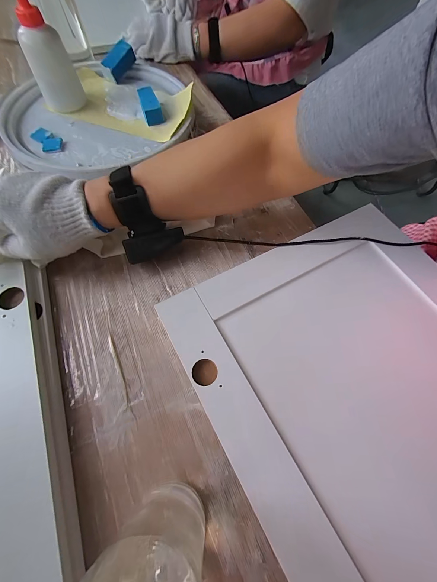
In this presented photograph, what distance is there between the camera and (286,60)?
0.67 meters

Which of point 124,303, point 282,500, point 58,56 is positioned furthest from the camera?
point 58,56

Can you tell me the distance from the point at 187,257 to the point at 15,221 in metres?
0.18

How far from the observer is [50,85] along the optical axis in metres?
0.38

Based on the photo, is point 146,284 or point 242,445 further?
point 146,284

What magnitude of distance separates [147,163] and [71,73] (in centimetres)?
28.5

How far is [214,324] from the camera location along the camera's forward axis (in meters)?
0.27

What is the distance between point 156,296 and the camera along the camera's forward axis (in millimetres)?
297

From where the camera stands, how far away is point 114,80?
1.464 ft

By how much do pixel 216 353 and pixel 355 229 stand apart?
0.25 metres

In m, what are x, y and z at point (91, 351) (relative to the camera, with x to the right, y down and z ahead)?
(-0.136, 0.066, 0.266)

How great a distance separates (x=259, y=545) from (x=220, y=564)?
3.3 centimetres

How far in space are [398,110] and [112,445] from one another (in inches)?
13.66

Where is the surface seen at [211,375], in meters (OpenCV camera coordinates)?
(-0.007, 0.088, 0.254)

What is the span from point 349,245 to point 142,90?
39.9cm

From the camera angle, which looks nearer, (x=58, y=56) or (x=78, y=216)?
(x=78, y=216)

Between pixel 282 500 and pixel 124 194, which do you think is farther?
pixel 124 194

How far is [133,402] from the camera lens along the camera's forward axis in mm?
245

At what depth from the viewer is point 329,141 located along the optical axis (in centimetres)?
19.7

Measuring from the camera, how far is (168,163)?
0.795ft

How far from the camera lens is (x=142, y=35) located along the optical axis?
50.2 cm

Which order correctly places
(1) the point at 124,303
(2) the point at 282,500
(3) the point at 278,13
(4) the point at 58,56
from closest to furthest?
1. (2) the point at 282,500
2. (1) the point at 124,303
3. (4) the point at 58,56
4. (3) the point at 278,13

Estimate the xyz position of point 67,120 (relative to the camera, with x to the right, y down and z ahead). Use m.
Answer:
(-0.243, -0.276, 0.399)
